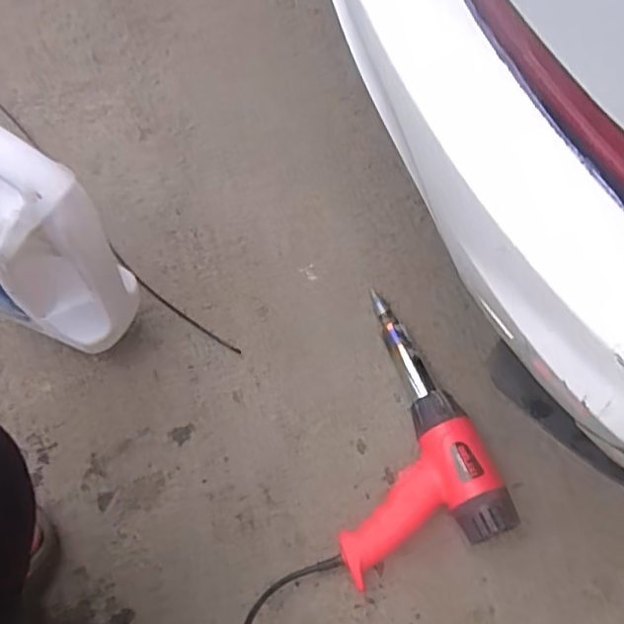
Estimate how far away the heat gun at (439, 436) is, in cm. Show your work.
Opposite edges: (373, 290), (483, 541)
True size ≈ 30.5 cm
Size in the image = sqrt((483 - 373)^2 + (541 - 290)^2) = 274 px
Focal length ≈ 620 px
Distance from the camera = focal length * true size / size in the image = 620 * 30.5 / 274 = 69.0 cm
